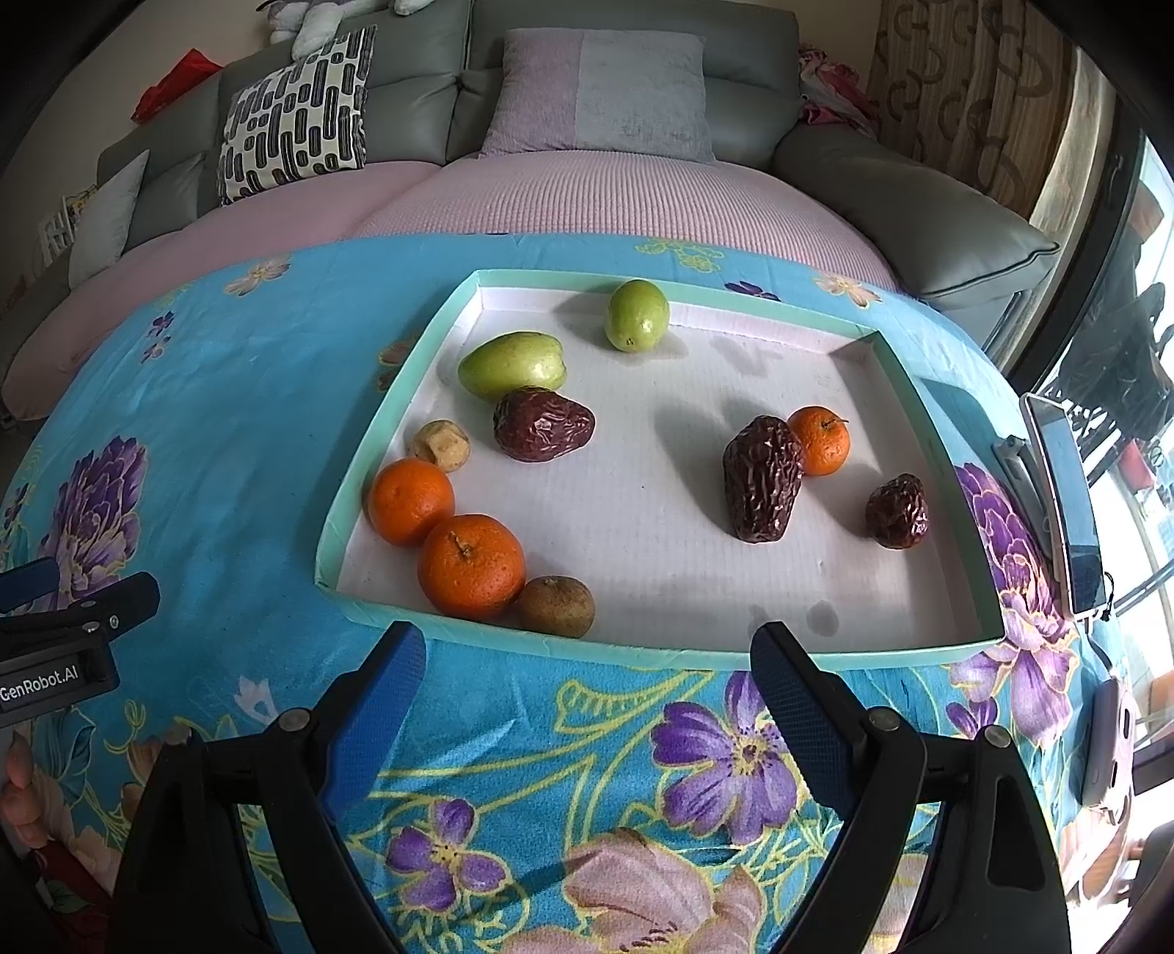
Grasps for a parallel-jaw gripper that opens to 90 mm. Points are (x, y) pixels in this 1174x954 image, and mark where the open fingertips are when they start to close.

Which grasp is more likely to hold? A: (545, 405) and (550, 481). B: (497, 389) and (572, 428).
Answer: A

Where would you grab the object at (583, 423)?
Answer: [[481, 440], [610, 443]]

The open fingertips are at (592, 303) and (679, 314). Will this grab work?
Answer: No

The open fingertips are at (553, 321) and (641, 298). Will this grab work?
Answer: No

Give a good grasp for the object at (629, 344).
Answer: [[588, 327], [682, 341]]

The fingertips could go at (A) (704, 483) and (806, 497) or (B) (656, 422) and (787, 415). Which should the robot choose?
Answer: A

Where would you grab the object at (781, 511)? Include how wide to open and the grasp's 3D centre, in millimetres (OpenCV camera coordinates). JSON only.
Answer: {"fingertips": [[703, 490], [810, 497]], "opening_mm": 55, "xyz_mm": [80, -5, 195]}

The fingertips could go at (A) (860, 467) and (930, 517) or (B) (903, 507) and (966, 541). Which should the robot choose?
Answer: A

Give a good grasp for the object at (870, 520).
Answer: [[853, 481], [916, 576]]

